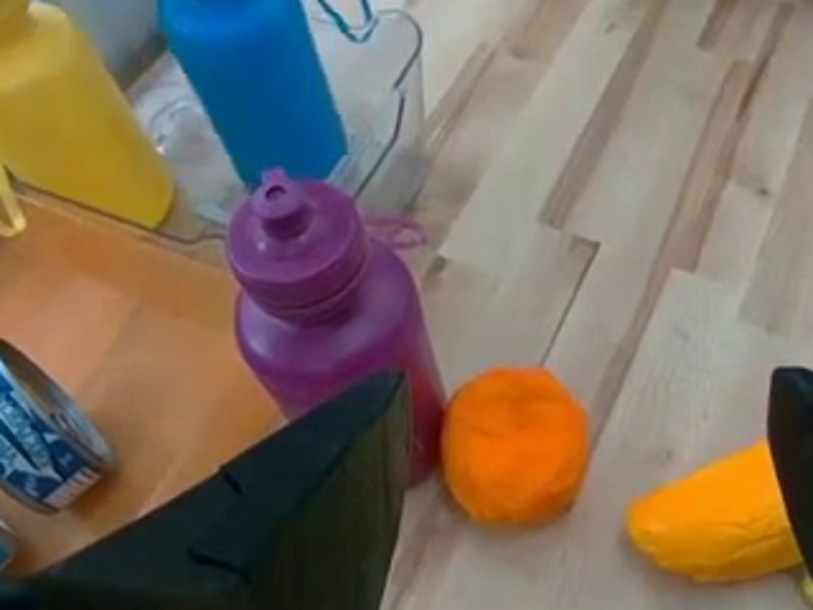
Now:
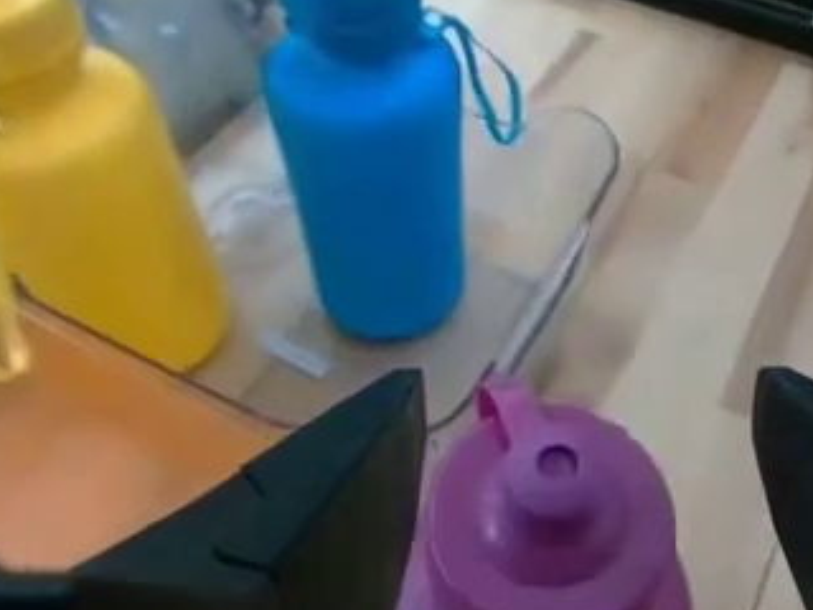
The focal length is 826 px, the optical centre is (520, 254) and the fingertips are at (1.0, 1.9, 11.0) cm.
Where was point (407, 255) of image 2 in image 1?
[287, 131]
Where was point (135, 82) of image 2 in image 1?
[69, 23]
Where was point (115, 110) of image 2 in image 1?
[59, 43]
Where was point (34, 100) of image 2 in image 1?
[0, 42]
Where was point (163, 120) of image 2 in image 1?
[97, 48]
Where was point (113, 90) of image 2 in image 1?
[54, 29]
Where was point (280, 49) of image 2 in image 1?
out of view
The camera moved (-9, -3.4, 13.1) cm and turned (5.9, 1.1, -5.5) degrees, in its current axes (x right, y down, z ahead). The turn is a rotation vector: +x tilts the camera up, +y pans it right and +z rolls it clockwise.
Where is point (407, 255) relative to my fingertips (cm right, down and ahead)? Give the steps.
Same point in image 1: (287, 131)
Lens distortion: small
Corrected for the turn = (287, 131) rotated by (-5.9, -1.1, 5.5) degrees = (281, 194)
Parallax in x = 281 - 407 = -126 px
Pixels from centre = 281 - 520 = -239 px
Depth = (focal length · move right - pixels from centre · move ahead) / parallax = (826 · (-9) - (-239) · 13.1) / (-126) = (-7434 - (-3130.9)) / (-126) = -4303.1 / (-126) = 34.2 cm
Right of the camera = (x - centre x) · depth / focal length = (407 - 520) · 34.2 / 826 = -4.7 cm
Down from the camera = (y - centre y) · depth / focal length = (255 - 254) · 34.2 / 826 = 0.0 cm
From the fingertips = (right, down, depth) - fingertips = (-4.7, 0.0, 34.2) - (1.0, 1.9, 11.0) = (-5.7, -1.9, 23.2) cm
Is that point where the fingertips would close? no
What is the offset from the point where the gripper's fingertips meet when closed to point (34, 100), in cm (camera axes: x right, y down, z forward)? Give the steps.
Same point in image 1: (0, 42)
Lens distortion: small, but the point shifts too little to triangulate reliably
Estimated depth ≈ 25.9 cm
Right of the camera ≈ -15.4 cm
Down from the camera ≈ -4.9 cm
From the fingertips = (right, down, depth) - fingertips = (-15.4, -4.9, 25.9) - (1.0, 1.9, 11.0) = (-16.4, -6.8, 14.9) cm
Is that point where the fingertips would close? no
